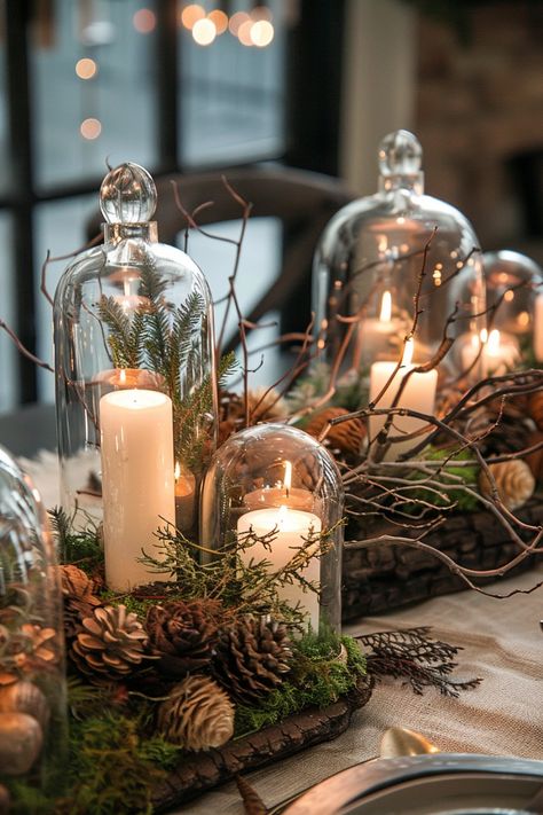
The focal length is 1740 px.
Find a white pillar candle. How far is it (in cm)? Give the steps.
Position in the image: (134, 482)
Edges: (130, 587), (139, 390)
Size in the image = √((139 - 130)² + (587 - 390)²) = 197 px
Real size ≈ 14.6 cm
Depth = focal length × real size / size in the image = 1740 × 14.6 / 197 = 129.0 cm
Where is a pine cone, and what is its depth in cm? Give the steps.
Position in the image: (252, 658)
Edges: (233, 697), (269, 621)
Size in the image = √((269 - 233)² + (697 - 621)²) = 84 px
Real size ≈ 5.8 cm
Depth = focal length × real size / size in the image = 1740 × 5.8 / 84 = 120.1 cm
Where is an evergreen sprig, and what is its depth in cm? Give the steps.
Position in the image: (238, 572)
Edges: (142, 561), (316, 584)
Size in the image = √((316 - 142)² + (584 - 561)²) = 176 px
Real size ≈ 12.5 cm
Depth = focal length × real size / size in the image = 1740 × 12.5 / 176 = 123.6 cm
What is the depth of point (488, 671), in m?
1.333
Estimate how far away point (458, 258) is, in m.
1.781
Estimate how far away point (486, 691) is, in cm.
130.4
